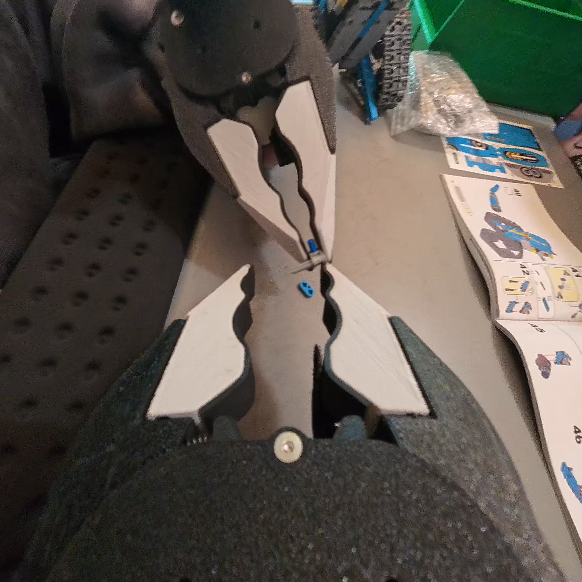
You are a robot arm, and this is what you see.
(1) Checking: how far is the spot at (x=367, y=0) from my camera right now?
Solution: 0.213 metres
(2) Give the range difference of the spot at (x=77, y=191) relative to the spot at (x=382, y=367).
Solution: 0.116 metres
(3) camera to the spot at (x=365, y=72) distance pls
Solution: 0.298 metres
